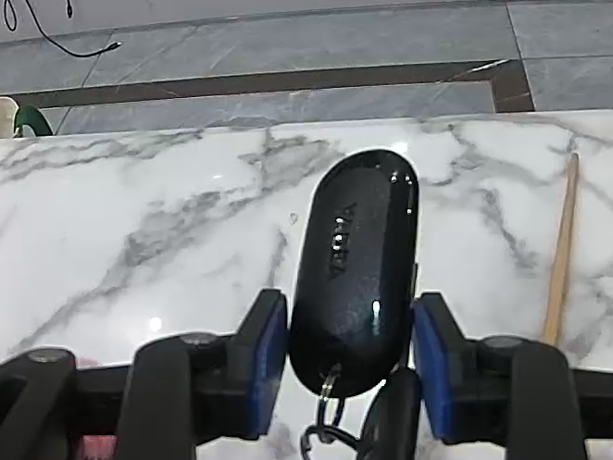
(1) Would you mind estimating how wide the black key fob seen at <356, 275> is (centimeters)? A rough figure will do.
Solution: Close to 2 centimeters.
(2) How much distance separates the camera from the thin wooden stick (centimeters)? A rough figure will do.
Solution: 35 centimeters, roughly.
